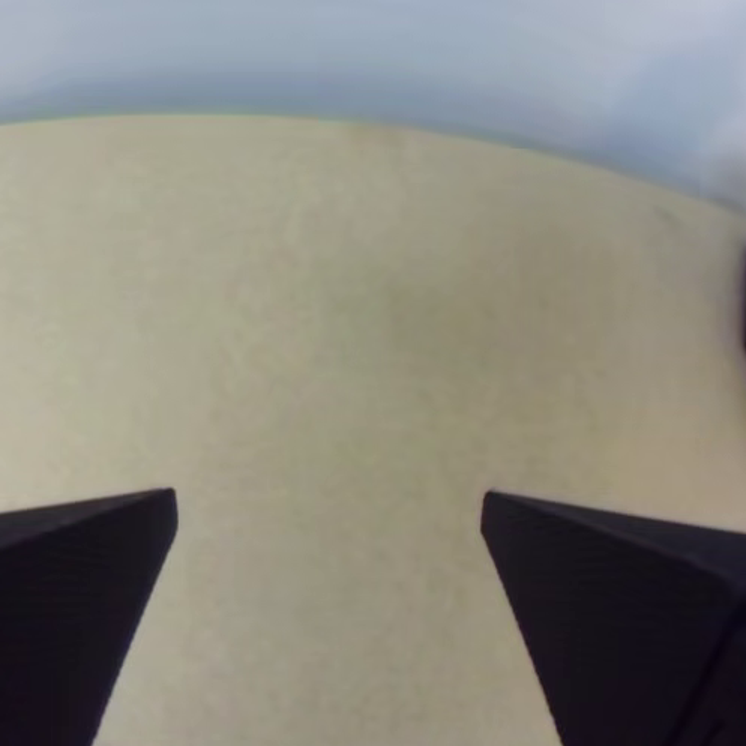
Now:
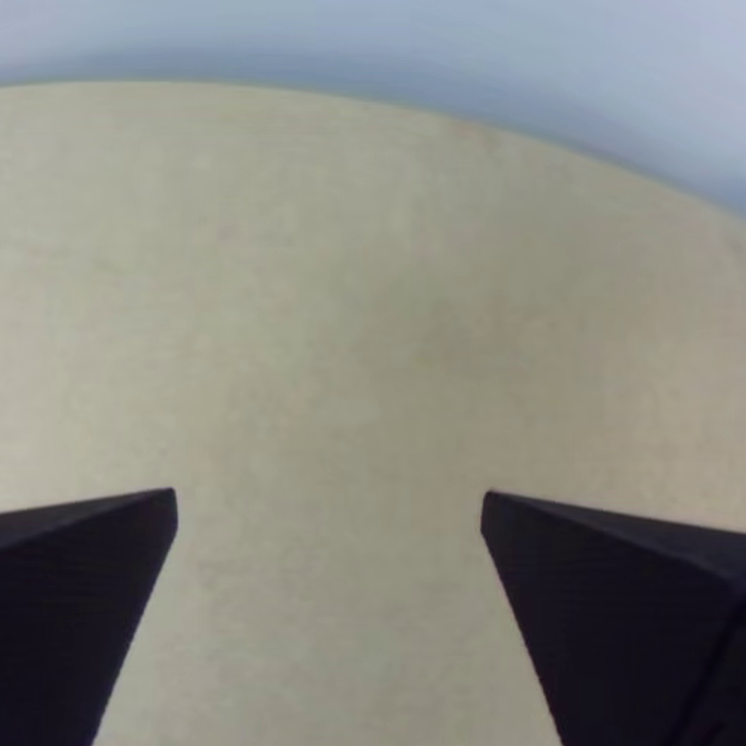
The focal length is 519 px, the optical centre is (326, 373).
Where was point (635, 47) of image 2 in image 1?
[534, 27]
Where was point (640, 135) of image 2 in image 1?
[555, 117]
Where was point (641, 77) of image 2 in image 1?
[545, 57]
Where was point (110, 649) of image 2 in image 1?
on the gripper
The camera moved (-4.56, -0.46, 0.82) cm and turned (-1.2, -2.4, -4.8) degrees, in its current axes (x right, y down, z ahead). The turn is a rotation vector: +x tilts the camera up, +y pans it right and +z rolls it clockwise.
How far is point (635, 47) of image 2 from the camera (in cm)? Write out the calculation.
In image 1: (534, 27)
Lens distortion: too large to triangulate
Depth by eye ≈ 29.1 cm
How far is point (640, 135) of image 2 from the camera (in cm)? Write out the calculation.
In image 1: (555, 117)
Lens distortion: too large to triangulate
Depth by eye ≈ 38.7 cm
